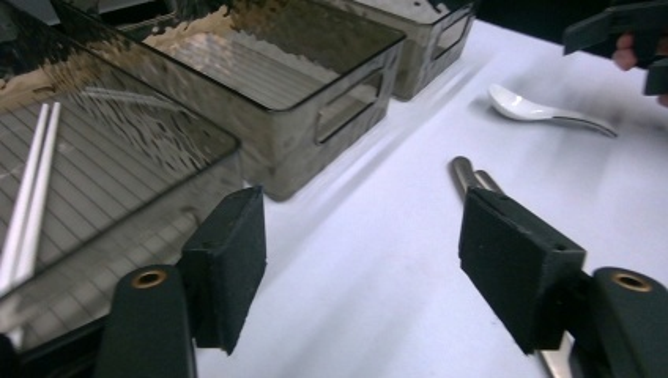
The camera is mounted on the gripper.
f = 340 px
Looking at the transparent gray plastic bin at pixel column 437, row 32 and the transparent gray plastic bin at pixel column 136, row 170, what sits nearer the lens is the transparent gray plastic bin at pixel column 136, row 170.
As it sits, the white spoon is 1.7 centimeters tall.
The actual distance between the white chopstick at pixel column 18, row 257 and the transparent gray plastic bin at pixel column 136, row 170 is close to 8.4 centimeters.
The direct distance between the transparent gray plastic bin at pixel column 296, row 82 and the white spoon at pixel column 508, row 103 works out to 21.1 centimeters.
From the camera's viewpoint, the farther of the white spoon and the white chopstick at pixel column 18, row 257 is the white spoon.
